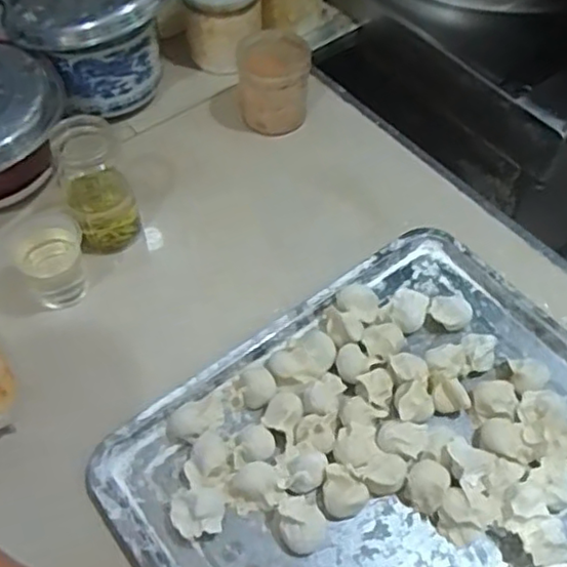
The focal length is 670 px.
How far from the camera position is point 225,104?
85.5cm

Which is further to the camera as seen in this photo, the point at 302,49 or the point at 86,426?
the point at 302,49

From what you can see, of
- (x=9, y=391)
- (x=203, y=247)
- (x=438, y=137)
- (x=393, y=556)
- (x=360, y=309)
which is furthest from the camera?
(x=438, y=137)

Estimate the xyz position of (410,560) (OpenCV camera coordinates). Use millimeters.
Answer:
(103, 223, 539)

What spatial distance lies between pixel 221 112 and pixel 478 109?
0.33m

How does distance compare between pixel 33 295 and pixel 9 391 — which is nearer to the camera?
pixel 9 391

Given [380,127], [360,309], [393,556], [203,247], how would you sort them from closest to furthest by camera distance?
[393,556] < [360,309] < [203,247] < [380,127]

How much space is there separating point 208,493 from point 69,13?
524 millimetres

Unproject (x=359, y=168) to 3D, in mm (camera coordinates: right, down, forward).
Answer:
(89, -135, 794)

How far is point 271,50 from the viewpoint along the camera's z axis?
0.80m

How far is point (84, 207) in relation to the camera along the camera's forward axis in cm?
68.2

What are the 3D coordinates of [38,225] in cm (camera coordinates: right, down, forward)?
(-23.9, -5.7, 65.9)

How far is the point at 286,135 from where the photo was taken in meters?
0.83

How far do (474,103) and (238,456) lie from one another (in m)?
0.57

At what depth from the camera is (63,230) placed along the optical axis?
25.82 inches

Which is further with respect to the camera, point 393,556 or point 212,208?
point 212,208

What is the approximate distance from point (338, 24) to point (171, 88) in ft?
0.89

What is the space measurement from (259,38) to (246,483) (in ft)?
1.67

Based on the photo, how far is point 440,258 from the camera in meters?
0.71

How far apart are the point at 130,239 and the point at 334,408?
0.954 feet

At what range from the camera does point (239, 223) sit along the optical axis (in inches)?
29.74

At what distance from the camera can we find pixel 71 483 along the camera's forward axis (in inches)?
24.16

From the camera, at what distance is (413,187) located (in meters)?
0.77
